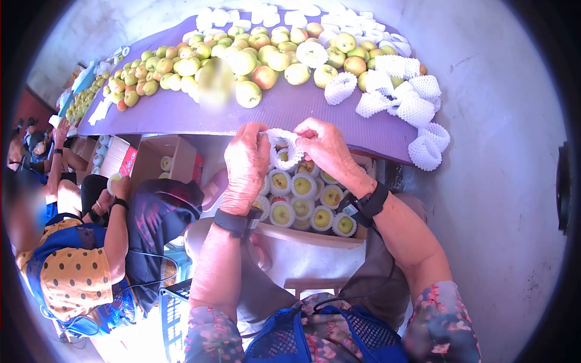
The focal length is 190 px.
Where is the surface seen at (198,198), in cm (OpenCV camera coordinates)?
(-32.9, 3.7, 61.9)

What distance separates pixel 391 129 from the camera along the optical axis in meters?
0.387

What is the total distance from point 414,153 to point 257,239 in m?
0.633

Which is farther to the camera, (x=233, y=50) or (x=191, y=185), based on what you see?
(x=191, y=185)

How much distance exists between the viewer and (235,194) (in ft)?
0.899

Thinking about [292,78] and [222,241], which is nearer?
[222,241]

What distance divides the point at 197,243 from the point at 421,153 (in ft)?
1.606

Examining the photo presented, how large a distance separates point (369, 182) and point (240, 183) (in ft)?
0.634

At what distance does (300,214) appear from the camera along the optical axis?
1.992 ft

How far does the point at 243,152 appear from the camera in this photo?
0.263 metres

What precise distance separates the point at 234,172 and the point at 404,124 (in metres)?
0.420

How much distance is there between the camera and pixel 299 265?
28.19 inches

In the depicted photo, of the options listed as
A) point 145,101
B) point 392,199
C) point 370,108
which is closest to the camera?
point 392,199

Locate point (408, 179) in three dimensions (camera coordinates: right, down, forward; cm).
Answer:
(42.2, -3.0, 56.0)

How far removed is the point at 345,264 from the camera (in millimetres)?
705

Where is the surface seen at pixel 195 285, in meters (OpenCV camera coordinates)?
(-0.152, 0.160, 0.245)

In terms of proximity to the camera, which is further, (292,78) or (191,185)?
(191,185)

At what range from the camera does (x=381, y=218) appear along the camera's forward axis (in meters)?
0.261

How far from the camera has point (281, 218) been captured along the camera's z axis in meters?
0.556

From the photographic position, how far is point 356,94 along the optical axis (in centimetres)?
41.5

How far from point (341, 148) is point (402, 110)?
0.200 metres

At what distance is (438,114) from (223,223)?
1.971ft

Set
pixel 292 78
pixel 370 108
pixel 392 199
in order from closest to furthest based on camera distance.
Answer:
pixel 392 199 → pixel 370 108 → pixel 292 78
